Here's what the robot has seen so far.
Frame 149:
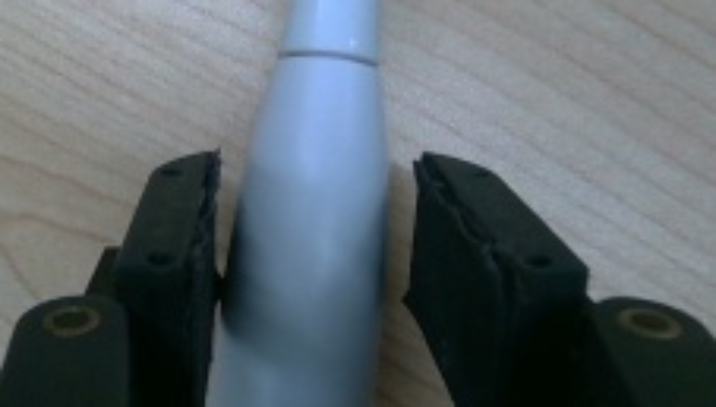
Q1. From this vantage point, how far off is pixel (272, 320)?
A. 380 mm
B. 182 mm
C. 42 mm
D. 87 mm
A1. D

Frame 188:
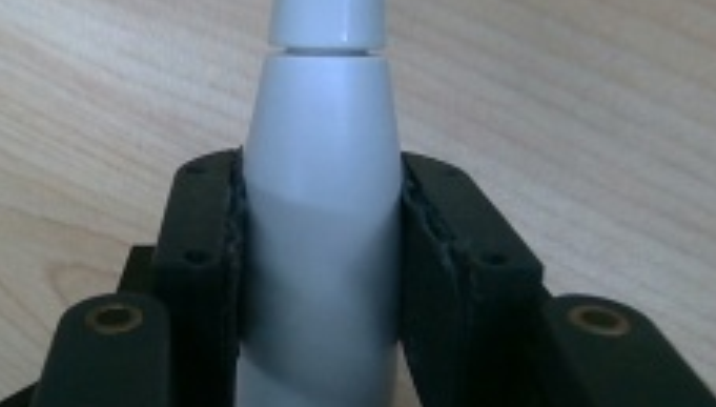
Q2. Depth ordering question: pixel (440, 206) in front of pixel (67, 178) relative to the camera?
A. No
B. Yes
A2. B

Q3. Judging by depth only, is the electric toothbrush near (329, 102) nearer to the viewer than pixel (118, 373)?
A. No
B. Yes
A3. A

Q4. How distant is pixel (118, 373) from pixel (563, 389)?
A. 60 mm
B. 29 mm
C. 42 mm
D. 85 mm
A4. C

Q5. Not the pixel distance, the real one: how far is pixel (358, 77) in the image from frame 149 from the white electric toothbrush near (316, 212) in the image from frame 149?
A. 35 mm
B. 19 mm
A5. B

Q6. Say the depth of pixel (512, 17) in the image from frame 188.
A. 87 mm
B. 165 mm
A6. B

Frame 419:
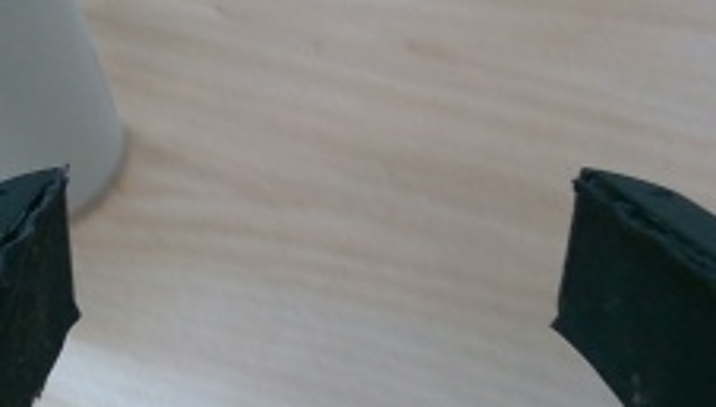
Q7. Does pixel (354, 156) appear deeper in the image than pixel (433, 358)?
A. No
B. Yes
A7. B

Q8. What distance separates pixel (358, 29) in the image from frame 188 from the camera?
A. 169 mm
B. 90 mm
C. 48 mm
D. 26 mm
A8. B

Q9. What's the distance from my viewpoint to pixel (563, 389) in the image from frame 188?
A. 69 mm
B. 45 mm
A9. A

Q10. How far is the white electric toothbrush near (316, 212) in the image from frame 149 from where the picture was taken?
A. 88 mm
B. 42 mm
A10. A

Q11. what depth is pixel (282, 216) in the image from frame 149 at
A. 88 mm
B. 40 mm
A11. A

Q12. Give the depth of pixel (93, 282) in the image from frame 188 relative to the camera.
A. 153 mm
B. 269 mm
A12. A

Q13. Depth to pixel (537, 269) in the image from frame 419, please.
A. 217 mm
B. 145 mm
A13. A

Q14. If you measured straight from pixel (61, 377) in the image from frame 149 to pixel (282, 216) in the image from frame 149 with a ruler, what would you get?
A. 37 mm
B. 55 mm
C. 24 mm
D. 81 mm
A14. A

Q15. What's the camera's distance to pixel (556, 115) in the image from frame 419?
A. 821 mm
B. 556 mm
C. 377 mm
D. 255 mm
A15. D

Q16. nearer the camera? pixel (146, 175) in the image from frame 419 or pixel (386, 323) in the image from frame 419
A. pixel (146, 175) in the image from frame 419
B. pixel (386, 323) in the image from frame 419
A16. B

